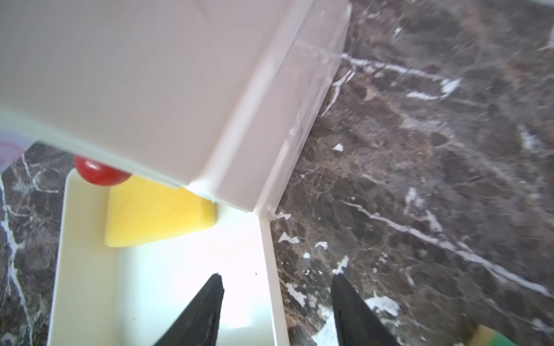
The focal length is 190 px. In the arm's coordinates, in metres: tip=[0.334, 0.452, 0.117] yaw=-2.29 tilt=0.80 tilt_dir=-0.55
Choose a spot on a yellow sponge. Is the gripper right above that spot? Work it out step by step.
Yellow sponge: at (154, 212)
Going straight down, the gripper lands at: (293, 263)
Error right in the picture ≈ -0.139 m
Error up in the picture ≈ 0.045 m
Picture right, in the arm's axes = (cos(yaw), sin(yaw)) = (cos(-2.29), sin(-2.29)) = (-0.659, -0.752)
Picture up, in the arm's axes = (-sin(yaw), cos(yaw)) = (0.752, -0.659)
Move = error right * picture right + error up * picture up = -0.139 * (-0.659, -0.752) + 0.045 * (0.752, -0.659) = (0.125, 0.075) m
Goal = tip + move = (0.334, 0.452) + (0.125, 0.075) = (0.459, 0.527) m
Length of the move = sqrt(0.125^2 + 0.075^2) = 0.146 m
Lined up (within 0.02 m)? 0.146 >= 0.02, so no
